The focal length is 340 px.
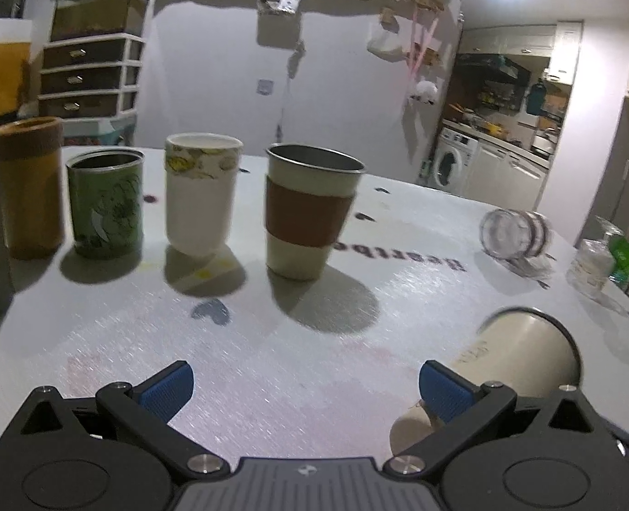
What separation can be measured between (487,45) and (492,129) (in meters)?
0.828

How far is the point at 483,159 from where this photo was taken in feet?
8.009

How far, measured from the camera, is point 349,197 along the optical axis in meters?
0.263

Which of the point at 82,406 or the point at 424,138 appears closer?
the point at 82,406

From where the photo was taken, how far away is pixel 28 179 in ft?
0.667

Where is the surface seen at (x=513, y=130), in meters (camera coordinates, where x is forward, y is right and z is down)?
(2.597, 1.809, -1.173)

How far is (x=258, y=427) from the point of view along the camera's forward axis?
0.160m

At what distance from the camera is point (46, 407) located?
2.61 inches

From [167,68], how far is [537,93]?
2.823 metres

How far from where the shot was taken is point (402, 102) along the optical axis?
117.2cm

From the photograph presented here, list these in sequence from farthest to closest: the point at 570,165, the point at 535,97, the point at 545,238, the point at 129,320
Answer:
the point at 535,97
the point at 570,165
the point at 545,238
the point at 129,320

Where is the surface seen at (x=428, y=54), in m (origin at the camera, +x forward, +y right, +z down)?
(1.063, 0.421, -0.755)

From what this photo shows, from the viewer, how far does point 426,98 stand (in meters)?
1.134

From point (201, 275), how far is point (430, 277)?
0.232 meters

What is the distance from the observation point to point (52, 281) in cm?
21.7

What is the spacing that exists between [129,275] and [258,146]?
1045 millimetres

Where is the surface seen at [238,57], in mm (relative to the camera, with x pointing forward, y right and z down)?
(1033, -257, -700)

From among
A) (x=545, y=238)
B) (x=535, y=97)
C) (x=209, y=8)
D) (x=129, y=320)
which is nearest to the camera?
(x=129, y=320)

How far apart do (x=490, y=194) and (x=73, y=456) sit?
271.4 centimetres

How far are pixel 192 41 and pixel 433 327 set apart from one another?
3.936ft

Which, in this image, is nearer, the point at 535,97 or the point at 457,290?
the point at 457,290

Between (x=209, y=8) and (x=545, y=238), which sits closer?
(x=545, y=238)

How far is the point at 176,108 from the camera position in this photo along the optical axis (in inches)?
42.93
